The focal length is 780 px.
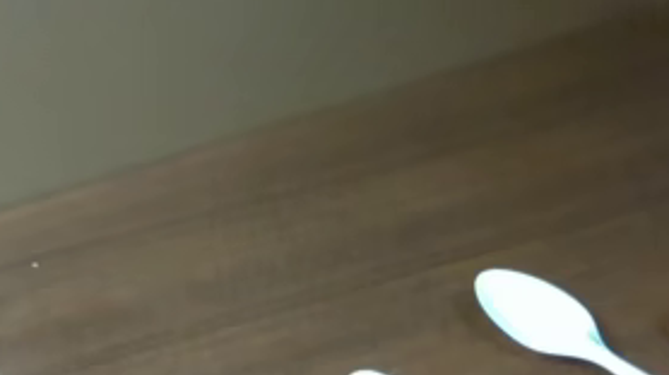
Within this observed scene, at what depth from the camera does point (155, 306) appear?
452 mm

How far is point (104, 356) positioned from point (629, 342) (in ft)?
0.845

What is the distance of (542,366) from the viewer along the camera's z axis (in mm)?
368

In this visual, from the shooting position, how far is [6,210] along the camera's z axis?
23.56 inches

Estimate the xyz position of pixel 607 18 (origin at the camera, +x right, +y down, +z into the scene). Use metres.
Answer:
(0.231, -0.148, 0.714)

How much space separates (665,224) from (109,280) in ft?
1.044

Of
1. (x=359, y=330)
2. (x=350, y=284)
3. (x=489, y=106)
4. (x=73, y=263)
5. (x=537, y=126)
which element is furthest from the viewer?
(x=489, y=106)

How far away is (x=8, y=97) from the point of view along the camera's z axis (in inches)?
22.27

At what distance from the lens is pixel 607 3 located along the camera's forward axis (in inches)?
27.86

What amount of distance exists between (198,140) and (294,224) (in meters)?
0.164

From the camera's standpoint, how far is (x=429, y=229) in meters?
0.478

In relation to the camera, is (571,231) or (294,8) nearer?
(571,231)

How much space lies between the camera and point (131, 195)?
0.582 metres

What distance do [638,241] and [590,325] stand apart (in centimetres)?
8.2

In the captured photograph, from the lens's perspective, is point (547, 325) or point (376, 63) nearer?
point (547, 325)

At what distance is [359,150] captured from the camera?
1.908 ft

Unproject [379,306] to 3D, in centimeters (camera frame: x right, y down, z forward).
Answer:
(2.1, 6.2, 42.1)

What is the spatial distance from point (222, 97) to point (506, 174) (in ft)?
0.763

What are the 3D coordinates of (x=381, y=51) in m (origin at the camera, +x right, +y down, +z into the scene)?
(0.036, -0.113, 0.655)

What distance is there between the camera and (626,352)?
0.369m

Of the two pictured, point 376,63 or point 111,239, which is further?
point 376,63

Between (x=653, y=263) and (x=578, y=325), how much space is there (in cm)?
7.1

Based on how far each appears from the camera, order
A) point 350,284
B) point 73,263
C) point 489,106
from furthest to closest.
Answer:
point 489,106 > point 73,263 > point 350,284
